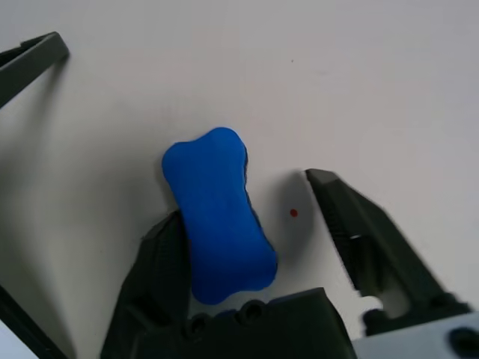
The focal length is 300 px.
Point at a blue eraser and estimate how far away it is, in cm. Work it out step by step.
Location: (218, 213)
Edge pixels: (196, 139), (239, 291)
Span in pixels = √((239 − 196)² + (291 − 139)²) = 158 px
Physical span ≈ 7.1 cm
Distance = focal length × physical span / span in pixels = 300 × 7.1 / 158 = 13.5 cm
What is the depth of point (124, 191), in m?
0.142
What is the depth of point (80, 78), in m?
0.136
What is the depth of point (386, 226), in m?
0.092
